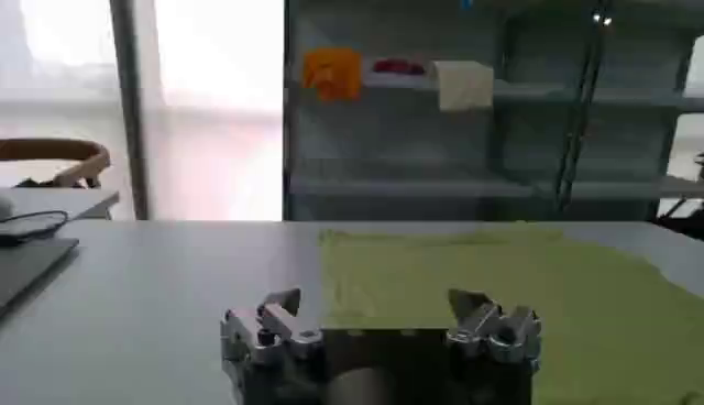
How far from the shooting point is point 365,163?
1549mm

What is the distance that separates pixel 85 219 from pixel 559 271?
0.813 m

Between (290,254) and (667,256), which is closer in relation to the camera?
(290,254)

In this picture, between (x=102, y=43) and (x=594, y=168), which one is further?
(x=594, y=168)

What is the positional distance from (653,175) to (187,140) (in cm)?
227.8

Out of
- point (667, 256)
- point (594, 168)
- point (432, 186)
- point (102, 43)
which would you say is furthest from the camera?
point (594, 168)

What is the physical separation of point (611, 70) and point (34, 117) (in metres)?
2.616

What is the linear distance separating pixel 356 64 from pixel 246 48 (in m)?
0.704

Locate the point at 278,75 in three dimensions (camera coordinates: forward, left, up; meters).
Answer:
(1.620, 0.333, 0.589)

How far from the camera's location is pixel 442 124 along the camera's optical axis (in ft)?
5.267

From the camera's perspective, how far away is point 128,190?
1.718 metres

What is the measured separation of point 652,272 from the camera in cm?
55.4

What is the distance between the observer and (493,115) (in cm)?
160.9

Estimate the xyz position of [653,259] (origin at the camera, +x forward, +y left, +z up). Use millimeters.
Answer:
(610, -510, -88)

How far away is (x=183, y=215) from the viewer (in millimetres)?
1779

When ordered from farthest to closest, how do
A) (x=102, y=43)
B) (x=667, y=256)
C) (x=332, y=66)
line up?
(x=102, y=43) > (x=332, y=66) > (x=667, y=256)

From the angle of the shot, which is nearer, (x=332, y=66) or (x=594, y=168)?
(x=332, y=66)

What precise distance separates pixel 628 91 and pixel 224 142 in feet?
5.488

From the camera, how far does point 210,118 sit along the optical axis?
1.659m

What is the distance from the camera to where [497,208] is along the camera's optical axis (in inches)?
64.53

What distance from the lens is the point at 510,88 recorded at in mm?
1254

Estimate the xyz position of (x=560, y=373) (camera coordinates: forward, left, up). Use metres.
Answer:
(0.330, -0.190, -0.153)

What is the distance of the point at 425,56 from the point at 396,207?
2.172ft
